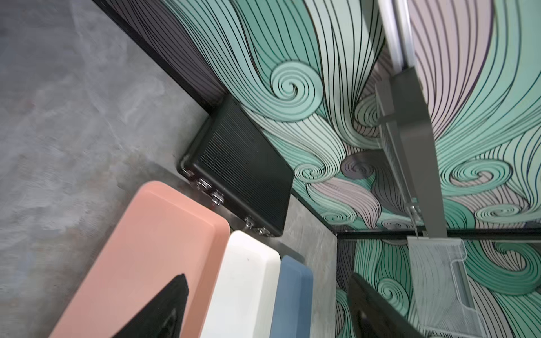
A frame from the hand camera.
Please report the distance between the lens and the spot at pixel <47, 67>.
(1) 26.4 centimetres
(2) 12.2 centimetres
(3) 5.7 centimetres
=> 1
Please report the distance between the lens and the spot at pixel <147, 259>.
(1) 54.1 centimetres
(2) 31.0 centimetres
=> 2
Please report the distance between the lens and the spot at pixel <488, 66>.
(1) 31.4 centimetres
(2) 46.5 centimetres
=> 1
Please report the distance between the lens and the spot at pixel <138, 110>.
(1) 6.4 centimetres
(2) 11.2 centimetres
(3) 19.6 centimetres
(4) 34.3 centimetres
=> 4
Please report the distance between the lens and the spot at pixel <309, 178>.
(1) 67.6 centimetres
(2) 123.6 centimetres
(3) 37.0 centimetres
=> 1
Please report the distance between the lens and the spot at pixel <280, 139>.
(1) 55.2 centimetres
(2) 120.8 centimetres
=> 1
